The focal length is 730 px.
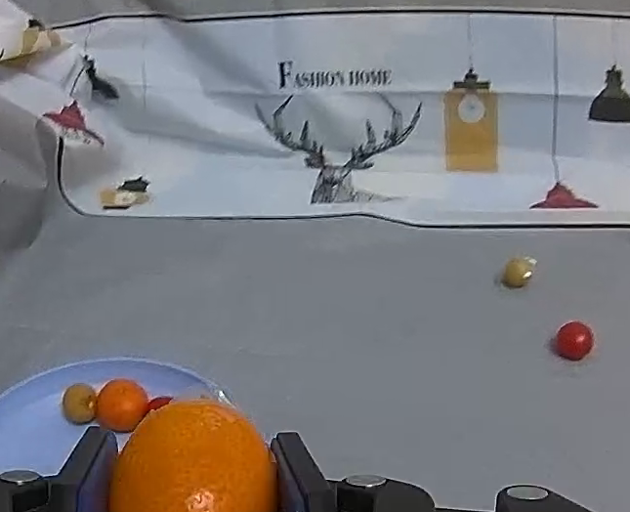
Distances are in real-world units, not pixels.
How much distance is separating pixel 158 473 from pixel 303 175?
0.722m

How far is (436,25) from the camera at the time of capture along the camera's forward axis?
76.9 centimetres

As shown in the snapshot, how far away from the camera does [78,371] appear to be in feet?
1.691

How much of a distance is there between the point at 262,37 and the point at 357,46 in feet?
0.347

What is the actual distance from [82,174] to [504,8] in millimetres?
498

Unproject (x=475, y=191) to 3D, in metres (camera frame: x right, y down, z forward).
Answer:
(0.176, -0.070, 0.783)

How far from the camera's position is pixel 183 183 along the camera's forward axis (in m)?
0.820

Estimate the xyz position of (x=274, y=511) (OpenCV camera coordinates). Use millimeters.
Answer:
(-6, 44, 120)

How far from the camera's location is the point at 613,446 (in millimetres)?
481

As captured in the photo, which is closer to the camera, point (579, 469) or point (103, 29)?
point (579, 469)

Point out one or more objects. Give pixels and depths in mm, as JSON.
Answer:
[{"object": "plate", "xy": [5, 441], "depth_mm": 464}, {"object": "smooth orange", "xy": [192, 499], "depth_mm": 113}]

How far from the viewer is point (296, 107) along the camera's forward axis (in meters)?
0.818

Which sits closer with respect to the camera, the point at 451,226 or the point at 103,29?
the point at 451,226

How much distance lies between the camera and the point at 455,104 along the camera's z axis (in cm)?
79.9

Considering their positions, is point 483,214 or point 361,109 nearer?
point 483,214

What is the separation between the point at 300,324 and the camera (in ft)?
1.997

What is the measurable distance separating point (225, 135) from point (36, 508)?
767 millimetres

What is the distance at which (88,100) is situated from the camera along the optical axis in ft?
2.612
